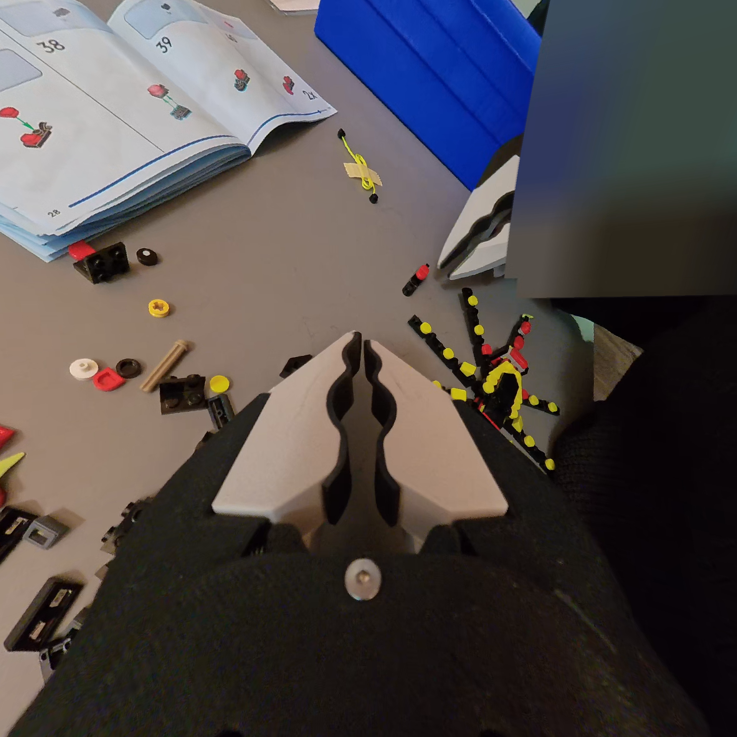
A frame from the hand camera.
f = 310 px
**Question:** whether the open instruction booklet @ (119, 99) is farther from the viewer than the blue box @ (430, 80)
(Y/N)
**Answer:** N

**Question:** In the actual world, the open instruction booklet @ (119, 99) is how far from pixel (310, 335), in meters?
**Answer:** ~0.144 meters

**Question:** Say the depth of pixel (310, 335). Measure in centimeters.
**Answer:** ~17.5 centimeters

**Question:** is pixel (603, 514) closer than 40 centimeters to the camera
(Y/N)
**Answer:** Y

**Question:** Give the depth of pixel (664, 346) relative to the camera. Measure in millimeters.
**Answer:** ~252 millimeters

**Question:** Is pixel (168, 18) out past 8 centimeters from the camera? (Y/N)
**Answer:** Y

